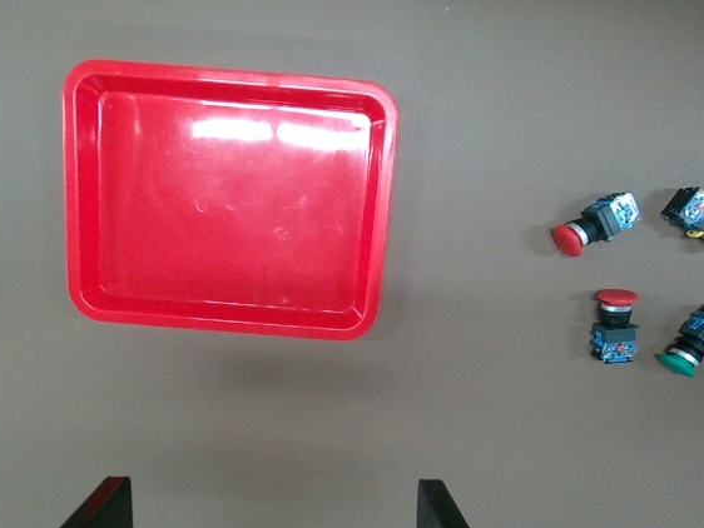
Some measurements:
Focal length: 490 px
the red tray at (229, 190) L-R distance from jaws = 7.3 cm to the left
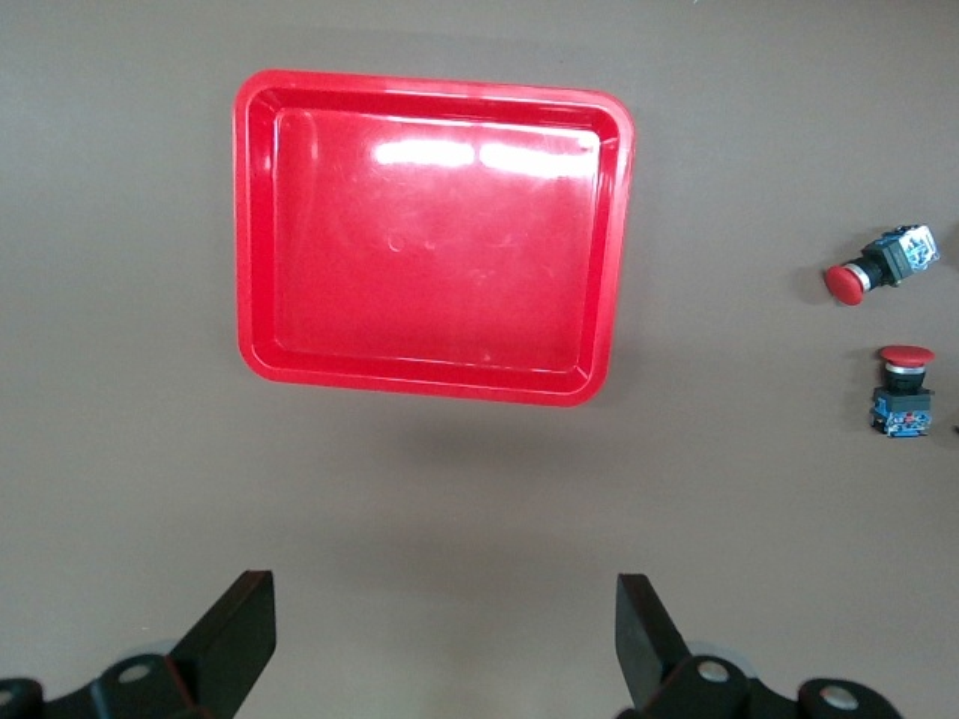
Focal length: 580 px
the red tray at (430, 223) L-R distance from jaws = 3.8 cm to the left
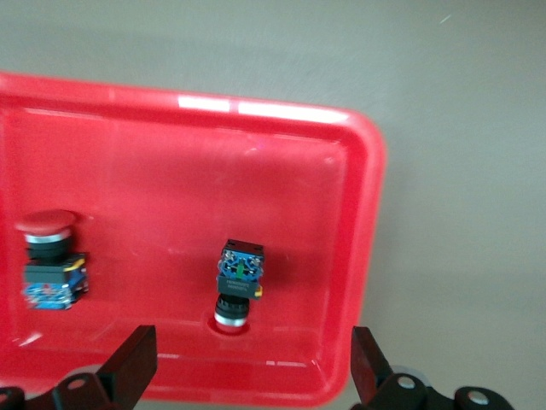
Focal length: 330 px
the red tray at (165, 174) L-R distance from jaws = 8.1 cm to the left
